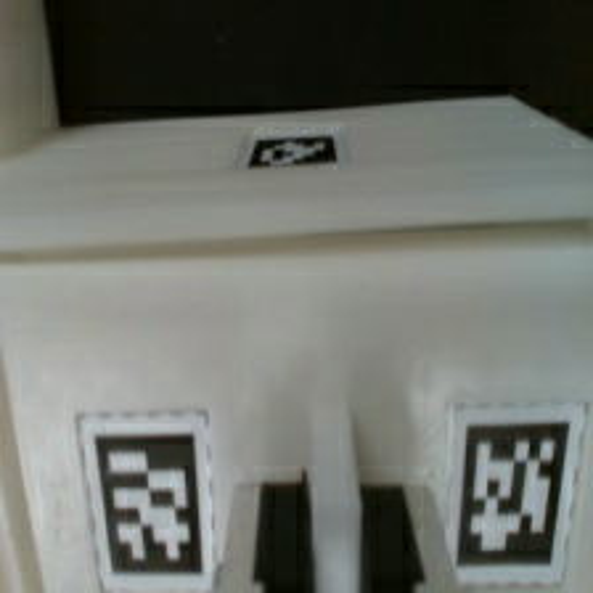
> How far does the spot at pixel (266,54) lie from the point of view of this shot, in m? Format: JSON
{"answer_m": 0.123}
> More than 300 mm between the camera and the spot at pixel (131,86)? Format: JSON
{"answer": false}
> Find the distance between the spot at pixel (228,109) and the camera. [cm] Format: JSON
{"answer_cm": 12.7}
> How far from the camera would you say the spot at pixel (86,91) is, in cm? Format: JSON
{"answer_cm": 12.6}
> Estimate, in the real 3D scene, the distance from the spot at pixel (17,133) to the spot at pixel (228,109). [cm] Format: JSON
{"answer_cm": 5.6}
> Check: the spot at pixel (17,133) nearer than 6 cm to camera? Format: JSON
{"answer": false}
